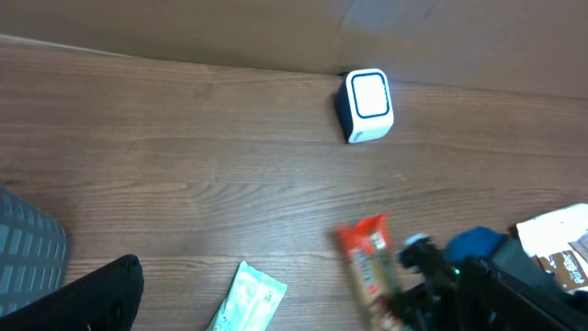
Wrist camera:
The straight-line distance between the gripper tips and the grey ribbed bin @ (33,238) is 394mm.
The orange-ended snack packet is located 413mm from the end effector's fingertips.
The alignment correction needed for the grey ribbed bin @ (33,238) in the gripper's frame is 304mm left and 153mm down.
